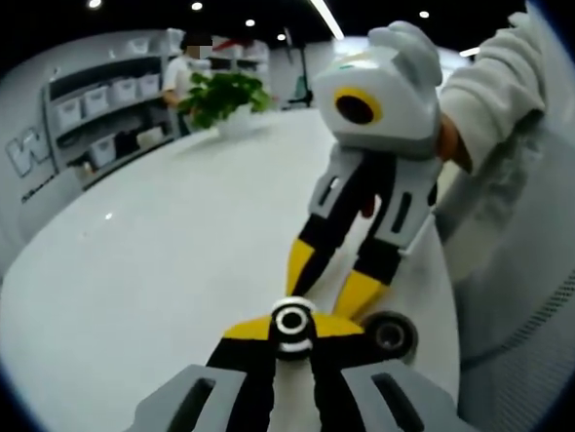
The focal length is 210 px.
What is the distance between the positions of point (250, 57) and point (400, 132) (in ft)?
14.57

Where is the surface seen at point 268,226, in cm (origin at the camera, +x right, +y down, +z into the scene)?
(-2.2, 1.3, 24.4)

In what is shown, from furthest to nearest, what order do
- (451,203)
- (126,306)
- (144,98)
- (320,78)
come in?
(144,98)
(451,203)
(126,306)
(320,78)

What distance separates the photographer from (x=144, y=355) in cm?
10.9

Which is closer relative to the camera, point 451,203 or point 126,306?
point 126,306

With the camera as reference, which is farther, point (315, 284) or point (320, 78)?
point (315, 284)

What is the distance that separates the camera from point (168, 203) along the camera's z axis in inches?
13.19

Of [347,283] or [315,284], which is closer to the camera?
[347,283]

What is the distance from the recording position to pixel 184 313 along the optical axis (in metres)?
0.15

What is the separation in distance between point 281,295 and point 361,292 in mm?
72

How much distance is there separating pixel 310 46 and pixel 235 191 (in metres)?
5.39

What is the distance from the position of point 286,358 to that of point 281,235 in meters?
0.14

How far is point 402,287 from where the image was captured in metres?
0.15

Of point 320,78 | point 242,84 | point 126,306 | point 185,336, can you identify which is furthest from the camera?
point 242,84

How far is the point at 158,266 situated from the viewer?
0.20 m

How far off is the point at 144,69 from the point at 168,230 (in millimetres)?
2771

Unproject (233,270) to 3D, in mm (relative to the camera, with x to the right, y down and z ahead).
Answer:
(-52, 52, 189)

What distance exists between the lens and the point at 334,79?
94 mm

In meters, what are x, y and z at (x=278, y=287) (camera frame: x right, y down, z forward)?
(-0.008, 0.060, 0.168)

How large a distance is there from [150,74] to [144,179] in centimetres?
249.6

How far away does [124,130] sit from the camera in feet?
5.99

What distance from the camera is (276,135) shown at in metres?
0.72

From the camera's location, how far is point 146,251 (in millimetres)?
223
